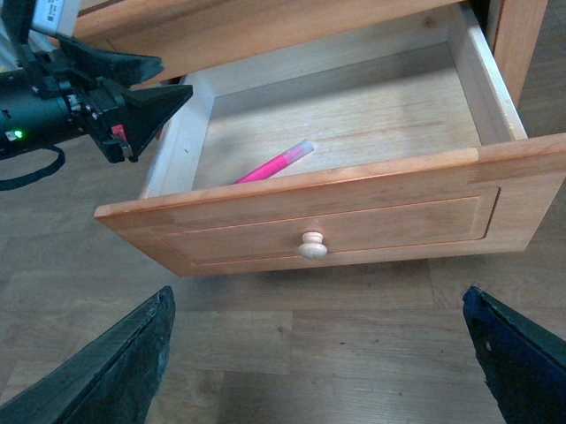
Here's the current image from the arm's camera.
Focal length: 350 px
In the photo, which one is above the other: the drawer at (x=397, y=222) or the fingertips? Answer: the drawer at (x=397, y=222)
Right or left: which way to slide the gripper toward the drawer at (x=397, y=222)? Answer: right
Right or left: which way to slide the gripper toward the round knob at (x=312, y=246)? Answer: right
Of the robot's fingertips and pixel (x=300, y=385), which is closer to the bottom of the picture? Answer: pixel (x=300, y=385)
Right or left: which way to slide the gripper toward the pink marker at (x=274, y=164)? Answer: left
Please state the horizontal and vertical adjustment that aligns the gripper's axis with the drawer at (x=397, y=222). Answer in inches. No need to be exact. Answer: right: 3 in, down: 3 in
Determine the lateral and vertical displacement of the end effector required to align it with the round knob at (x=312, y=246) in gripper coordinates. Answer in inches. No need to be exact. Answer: right: 1 in, down: 4 in
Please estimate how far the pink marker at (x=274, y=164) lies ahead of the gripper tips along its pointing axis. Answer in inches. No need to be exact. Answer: 12 in
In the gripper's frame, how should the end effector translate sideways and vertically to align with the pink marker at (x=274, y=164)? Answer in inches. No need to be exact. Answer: left: 1 in, down: 3 in
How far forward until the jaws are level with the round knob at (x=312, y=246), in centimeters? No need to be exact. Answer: 17 cm
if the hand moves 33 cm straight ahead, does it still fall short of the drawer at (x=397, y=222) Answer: no
